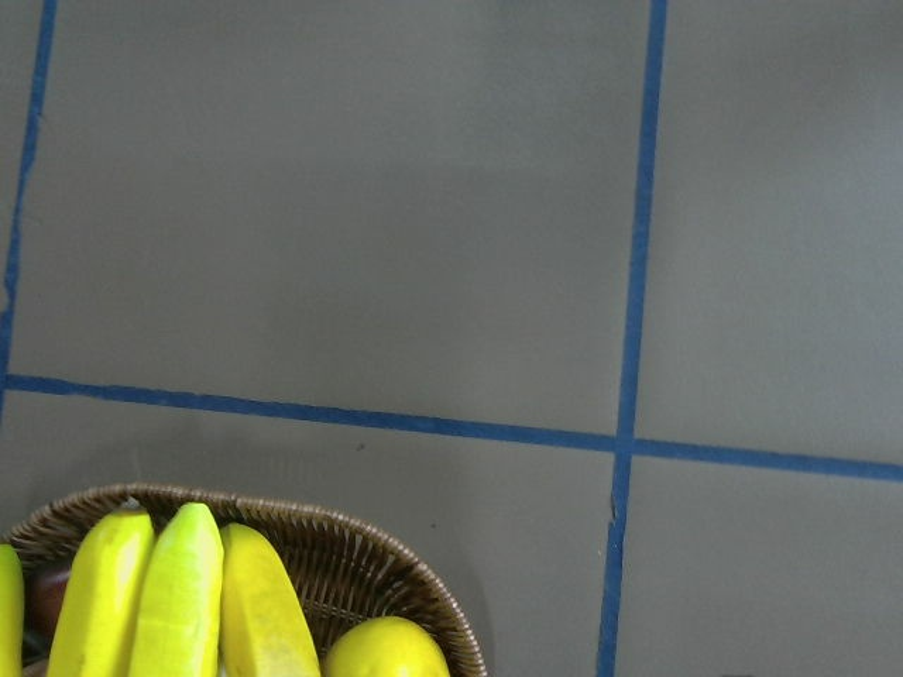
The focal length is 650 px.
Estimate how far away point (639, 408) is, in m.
0.392
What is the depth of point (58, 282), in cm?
42.3
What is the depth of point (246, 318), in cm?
41.3
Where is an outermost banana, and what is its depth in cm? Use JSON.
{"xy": [95, 628], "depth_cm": 30.5}
